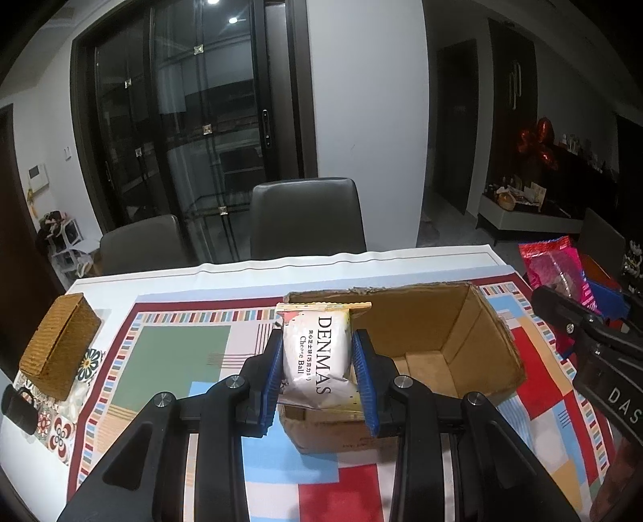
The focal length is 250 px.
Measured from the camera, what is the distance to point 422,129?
1.027 meters

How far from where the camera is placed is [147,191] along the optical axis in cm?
128.0

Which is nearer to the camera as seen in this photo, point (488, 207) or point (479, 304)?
point (479, 304)

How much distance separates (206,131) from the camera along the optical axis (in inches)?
42.83

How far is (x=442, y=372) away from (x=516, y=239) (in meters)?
2.477

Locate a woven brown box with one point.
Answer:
[60, 341]

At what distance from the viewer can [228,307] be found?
473 millimetres

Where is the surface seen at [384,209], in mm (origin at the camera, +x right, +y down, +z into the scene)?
(367, -351, 1306)

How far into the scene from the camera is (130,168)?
116.7cm

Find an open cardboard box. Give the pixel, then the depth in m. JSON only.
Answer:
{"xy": [454, 341], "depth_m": 0.305}

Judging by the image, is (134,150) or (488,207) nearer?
(134,150)

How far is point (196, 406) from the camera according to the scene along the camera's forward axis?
2.56 inches

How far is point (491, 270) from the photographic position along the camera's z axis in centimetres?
51.5

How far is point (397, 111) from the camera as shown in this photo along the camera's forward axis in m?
0.979

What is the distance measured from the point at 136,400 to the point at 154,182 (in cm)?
144.9

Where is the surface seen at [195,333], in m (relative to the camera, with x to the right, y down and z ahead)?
(-0.234, 0.114, 0.419)

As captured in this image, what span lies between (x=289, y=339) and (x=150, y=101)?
62.46 inches

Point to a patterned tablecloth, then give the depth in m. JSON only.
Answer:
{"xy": [181, 350], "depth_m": 0.385}

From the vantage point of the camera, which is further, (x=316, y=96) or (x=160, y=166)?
(x=160, y=166)

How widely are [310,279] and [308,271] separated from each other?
31mm
